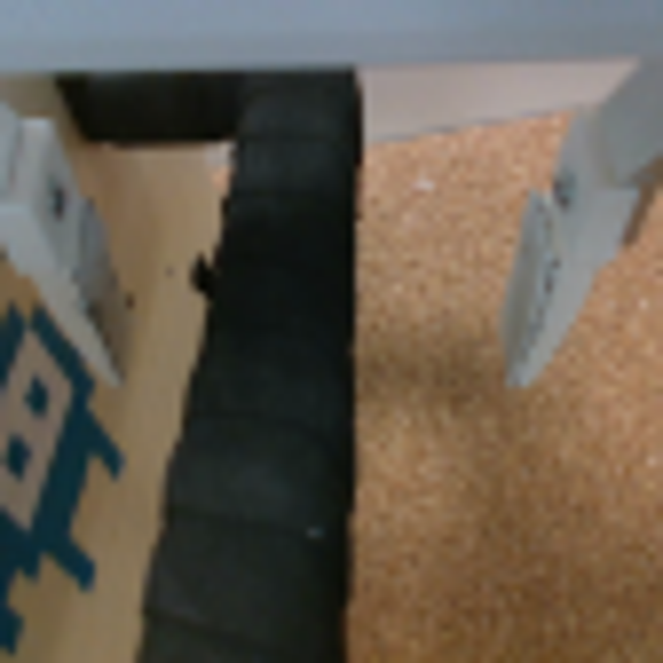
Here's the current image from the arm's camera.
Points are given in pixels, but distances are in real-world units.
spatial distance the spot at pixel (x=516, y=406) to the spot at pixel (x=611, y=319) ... 55 millimetres
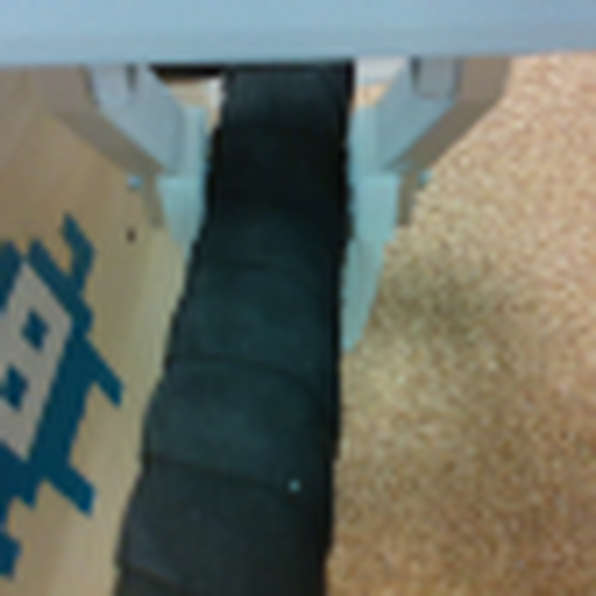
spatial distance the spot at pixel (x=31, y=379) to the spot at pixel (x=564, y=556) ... 170 millimetres
